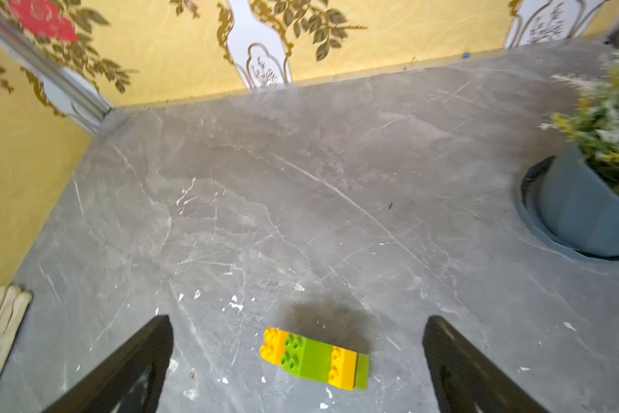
the lime green brick at (x=306, y=360) fingertip range ... 20.3 cm
hand lateral shift for the yellow brick at (x=343, y=356) ... Right 4.8 cm
fingers to the yellow brick at (x=343, y=356) forward along the approach axis ... 10.2 cm
